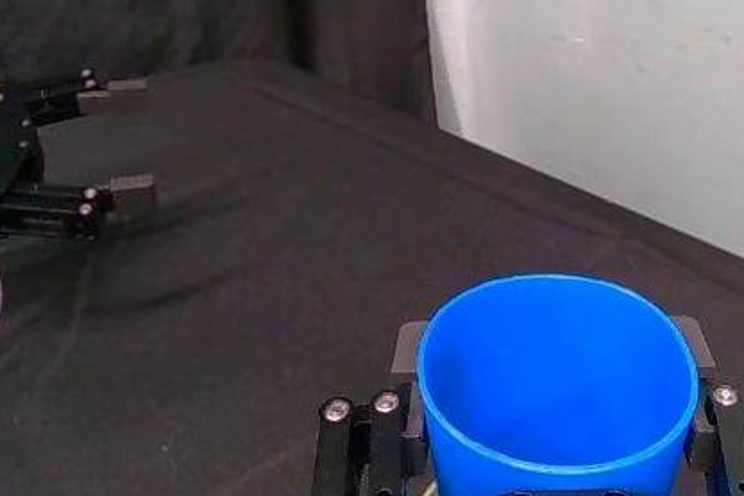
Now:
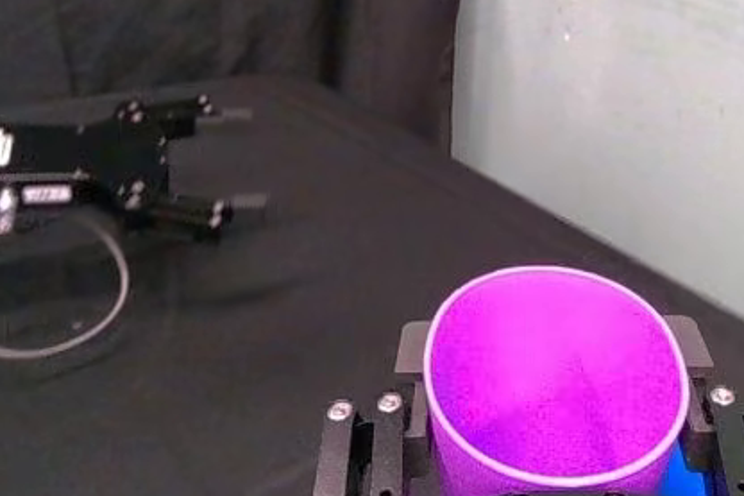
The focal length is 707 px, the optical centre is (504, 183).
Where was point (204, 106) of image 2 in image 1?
[87, 80]
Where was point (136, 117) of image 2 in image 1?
out of view
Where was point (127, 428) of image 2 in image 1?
out of view
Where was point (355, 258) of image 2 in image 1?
[301, 242]
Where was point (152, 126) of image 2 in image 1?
[15, 107]
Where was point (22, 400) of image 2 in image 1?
out of view
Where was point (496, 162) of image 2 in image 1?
[488, 129]
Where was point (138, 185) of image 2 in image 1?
out of view
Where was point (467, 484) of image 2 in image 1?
moved
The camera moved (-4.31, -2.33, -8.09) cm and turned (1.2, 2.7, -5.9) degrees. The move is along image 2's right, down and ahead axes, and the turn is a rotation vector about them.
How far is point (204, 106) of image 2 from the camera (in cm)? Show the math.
In image 1: (87, 80)
Lens distortion: small
With the camera's turn undone = (87, 80) rotated by (-1.2, -2.7, 5.9) degrees = (55, 47)
Shift in x = 55 − 204 = -149 px
Pixels from centre = 55 − 504 = -449 px
Depth = (focal length × move right − pixels from centre × move ahead) ÷ shift = (707 × (-4.31) − (-449) × (-8.09)) ÷ (-149) = (-3047.17 − 3632.41) ÷ (-149) = -6679.58 ÷ (-149) = 44.8 cm
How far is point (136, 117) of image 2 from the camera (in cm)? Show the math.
In image 1: out of view, so can't triangulate
Depth by eye ≈ 41.4 cm
